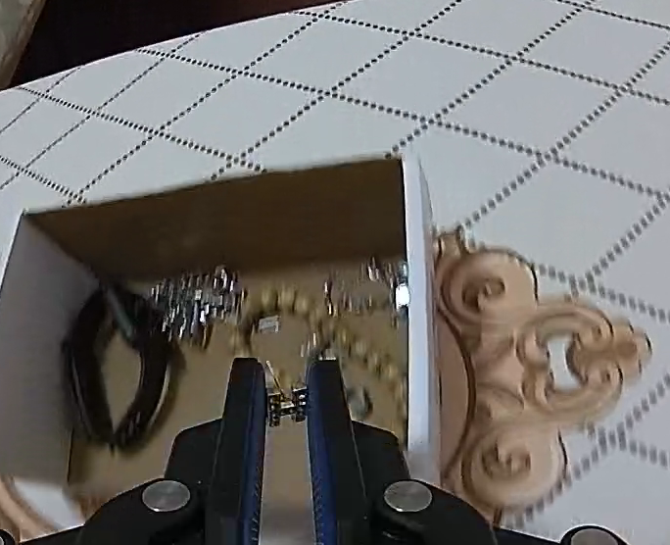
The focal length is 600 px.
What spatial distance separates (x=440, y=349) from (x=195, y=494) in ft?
0.59

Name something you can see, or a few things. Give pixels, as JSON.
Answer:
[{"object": "tiny metal earring", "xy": [287, 403]}]

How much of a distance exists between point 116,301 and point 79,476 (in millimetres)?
89

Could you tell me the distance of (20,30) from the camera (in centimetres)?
55.0

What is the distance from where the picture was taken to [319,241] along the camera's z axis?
0.849ft

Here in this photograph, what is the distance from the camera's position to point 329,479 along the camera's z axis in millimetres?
88

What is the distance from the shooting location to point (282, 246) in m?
0.26

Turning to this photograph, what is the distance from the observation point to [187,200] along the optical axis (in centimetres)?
23.4

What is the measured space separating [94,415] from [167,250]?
0.282 feet

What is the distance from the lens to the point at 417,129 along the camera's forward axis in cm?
29.9

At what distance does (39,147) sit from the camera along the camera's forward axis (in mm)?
367

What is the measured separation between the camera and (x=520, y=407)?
0.23 metres

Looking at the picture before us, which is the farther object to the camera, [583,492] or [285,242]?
[285,242]

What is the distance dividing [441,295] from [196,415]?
0.12m

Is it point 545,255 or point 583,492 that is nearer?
point 583,492

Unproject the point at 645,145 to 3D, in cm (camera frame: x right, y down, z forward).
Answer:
(15.3, -5.9, 26.3)

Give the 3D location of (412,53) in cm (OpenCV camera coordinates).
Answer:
(4.5, -12.2, 32.2)

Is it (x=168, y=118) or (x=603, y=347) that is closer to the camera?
(x=603, y=347)
